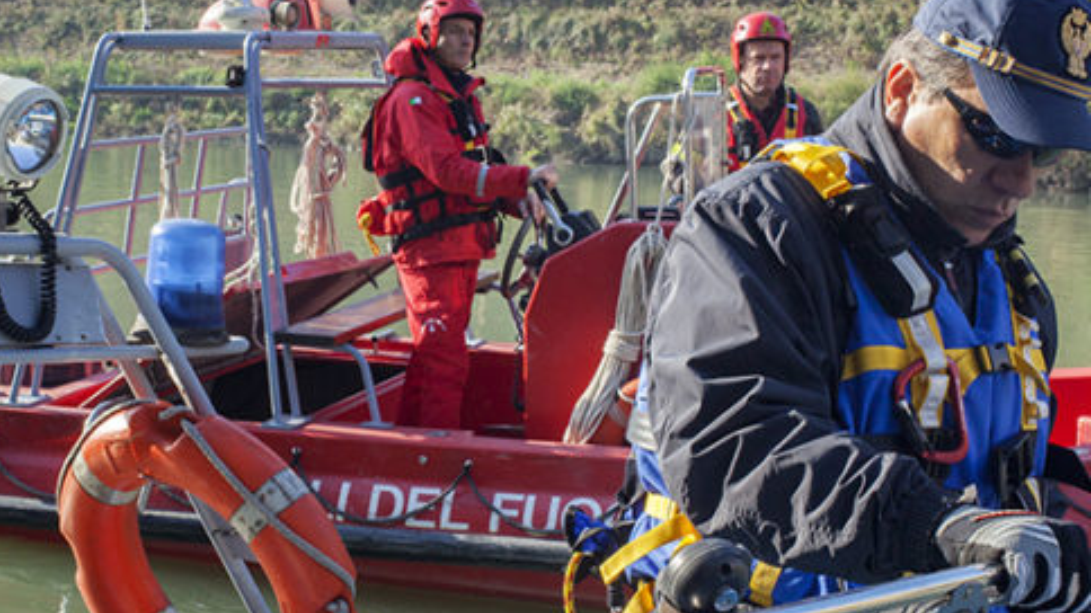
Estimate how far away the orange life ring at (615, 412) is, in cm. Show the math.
Edge pixels: (636, 379), (593, 443)
Actual size ≈ 29.5 cm
Apparent size = sqrt((636 - 593)^2 + (443 - 379)^2) = 77 px
Focal length ≈ 1660 px
Distance = focal length * actual size / apparent size = 1660 * 29.5 / 77 = 636.0 cm
